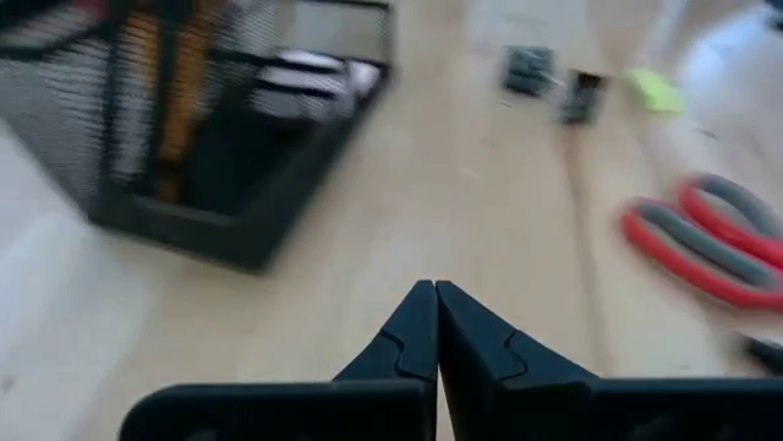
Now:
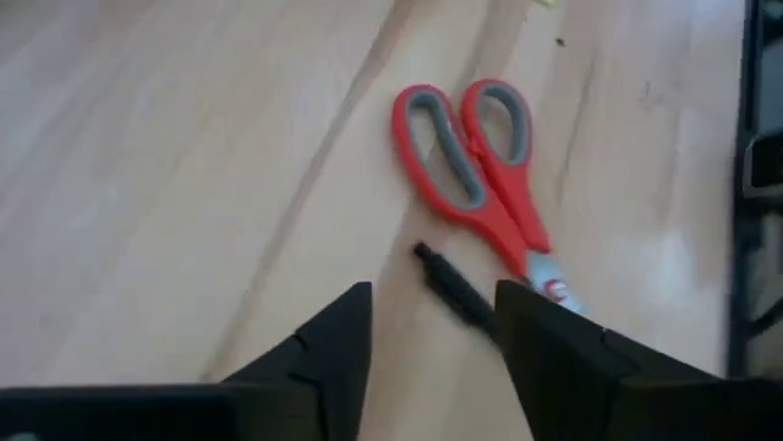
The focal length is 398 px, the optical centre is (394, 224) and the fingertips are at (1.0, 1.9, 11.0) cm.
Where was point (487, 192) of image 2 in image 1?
[771, 269]
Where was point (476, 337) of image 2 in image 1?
out of view
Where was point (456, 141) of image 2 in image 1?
[706, 236]
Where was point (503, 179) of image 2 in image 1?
[775, 252]
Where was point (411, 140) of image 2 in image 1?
[665, 246]
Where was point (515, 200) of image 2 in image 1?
out of view
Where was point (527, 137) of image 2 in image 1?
[767, 212]
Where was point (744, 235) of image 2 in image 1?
out of view
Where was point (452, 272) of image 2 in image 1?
out of view
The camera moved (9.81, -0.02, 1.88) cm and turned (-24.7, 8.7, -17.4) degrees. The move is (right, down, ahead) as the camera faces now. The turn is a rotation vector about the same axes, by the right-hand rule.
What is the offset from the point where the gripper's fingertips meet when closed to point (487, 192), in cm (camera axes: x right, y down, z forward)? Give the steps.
Match in image 1: (771, 269)
Lens distortion: small
With the camera's turn undone = (771, 269) rotated by (24.7, -8.7, 17.4) degrees = (666, 192)
Disparity in x = 666 − 487 = 179 px
Pixels from centre = 666 − 394 = 272 px
Depth = (focal length × move right − pixels from centre × move ahead) / disparity = (398 × 9.81 − 272 × 1.88) / 179 = (3904.38 − 511.36) / 179 = 3393.02 / 179 = 19.0 cm
Right of the camera = (x − centre x) × depth / focal length = (487 − 394) × 19.0 / 398 = 4.4 cm
Down from the camera = (y − centre y) × depth / focal length = (192 − 224) × 19.0 / 398 = -1.5 cm
Offset = (right, down, depth) − fingertips = (4.4, -1.5, 19.0) − (1.0, 1.9, 11.0) = (3.4, -3.4, 8.0) cm
Between the fingers? no
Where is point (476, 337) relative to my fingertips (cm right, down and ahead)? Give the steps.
Match in image 1: out of view, so can't triangulate
Depth by eye ≈ 17.7 cm
Right of the camera = (x − centre x) × depth / focal length = (476 − 394) × 17.7 / 398 = 3.6 cm
Down from the camera = (y − centre y) × depth / focal length = (337 − 224) × 17.7 / 398 = 5.0 cm
Offset = (right, down, depth) − fingertips = (3.6, 5.0, 17.7) − (1.0, 1.9, 11.0) = (2.6, 3.1, 6.7) cm
Between the fingers? no
